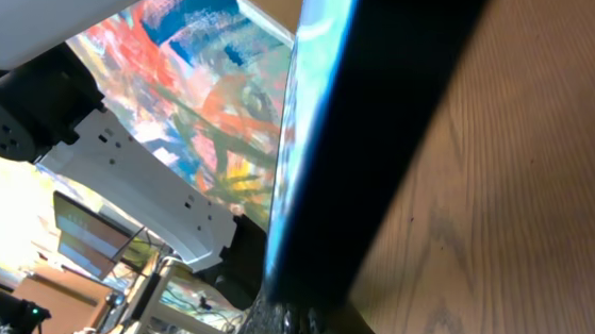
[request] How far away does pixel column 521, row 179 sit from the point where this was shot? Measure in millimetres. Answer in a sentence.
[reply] Pixel column 521, row 179 is at a depth of 315 mm.
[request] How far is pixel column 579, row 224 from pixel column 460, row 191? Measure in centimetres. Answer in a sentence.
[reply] A string stretched from pixel column 579, row 224 to pixel column 460, row 191 would measure 11.9 cm.
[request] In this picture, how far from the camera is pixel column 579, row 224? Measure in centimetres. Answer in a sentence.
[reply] Seen from the camera, pixel column 579, row 224 lies at a depth of 25.5 cm.
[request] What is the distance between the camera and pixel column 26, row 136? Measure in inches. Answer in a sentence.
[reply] Pixel column 26, row 136 sits 10.6 in from the camera.
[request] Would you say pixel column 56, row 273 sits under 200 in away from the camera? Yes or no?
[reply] Yes
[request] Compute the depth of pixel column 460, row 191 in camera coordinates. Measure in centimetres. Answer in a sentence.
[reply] Relative to the camera, pixel column 460, row 191 sits at a depth of 36.8 cm.
